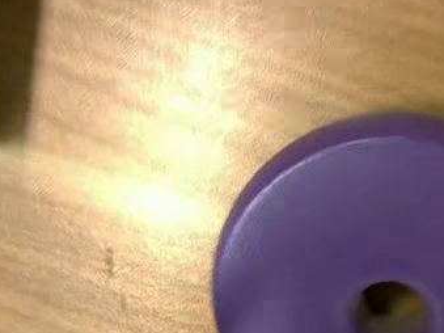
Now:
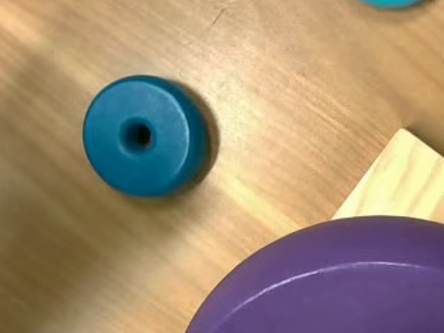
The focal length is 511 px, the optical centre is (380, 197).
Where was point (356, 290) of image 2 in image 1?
moved
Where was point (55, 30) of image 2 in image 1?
out of view
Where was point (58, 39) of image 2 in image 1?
out of view
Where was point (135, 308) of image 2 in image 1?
out of view
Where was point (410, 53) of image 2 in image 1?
out of view
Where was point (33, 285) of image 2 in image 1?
out of view
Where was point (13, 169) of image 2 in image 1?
out of view
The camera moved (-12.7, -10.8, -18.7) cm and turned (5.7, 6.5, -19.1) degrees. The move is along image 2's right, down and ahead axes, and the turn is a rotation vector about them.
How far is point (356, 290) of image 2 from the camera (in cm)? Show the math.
Same point in image 1: it moved, so can't triangulate
Estimated depth ≈ 7.6 cm
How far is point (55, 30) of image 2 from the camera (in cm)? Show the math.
Same point in image 1: out of view, so can't triangulate
Estimated depth ≈ 29.0 cm
